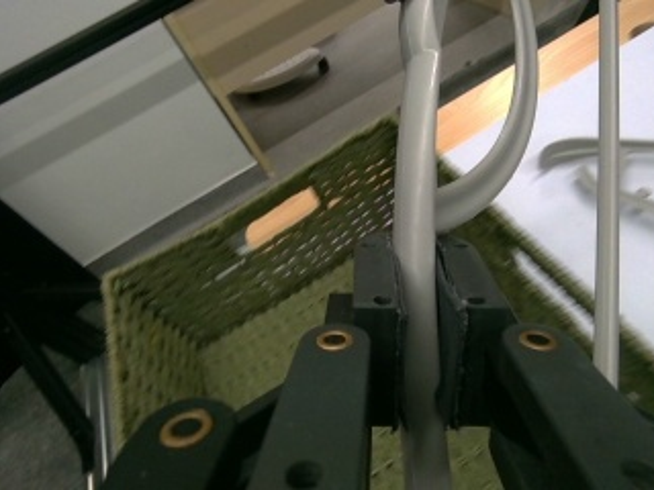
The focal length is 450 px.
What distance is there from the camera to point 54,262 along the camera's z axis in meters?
1.21

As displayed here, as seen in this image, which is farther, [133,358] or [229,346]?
[229,346]

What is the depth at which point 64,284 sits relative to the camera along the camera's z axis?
4.095ft

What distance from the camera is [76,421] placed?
3.787 ft

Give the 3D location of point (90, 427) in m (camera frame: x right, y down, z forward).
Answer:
(-0.599, 0.467, 1.181)

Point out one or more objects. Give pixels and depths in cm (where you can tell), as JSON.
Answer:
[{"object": "basket", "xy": [270, 297], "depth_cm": 41.3}, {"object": "hanger", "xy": [419, 205]}]

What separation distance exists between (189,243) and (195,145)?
1.13 meters

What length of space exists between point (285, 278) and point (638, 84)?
0.41m

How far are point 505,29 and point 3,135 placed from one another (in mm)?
1654

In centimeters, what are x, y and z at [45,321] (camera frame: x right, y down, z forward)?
(-72.7, 20.0, 121.6)

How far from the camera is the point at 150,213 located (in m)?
1.48

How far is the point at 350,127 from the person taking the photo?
1.59 m

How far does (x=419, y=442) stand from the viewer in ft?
0.29

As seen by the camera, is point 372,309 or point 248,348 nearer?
point 372,309

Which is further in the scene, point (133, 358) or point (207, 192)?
point (207, 192)

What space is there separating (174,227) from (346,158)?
1.28 meters

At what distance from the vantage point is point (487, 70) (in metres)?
1.60

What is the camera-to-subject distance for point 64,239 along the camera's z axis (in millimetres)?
1402
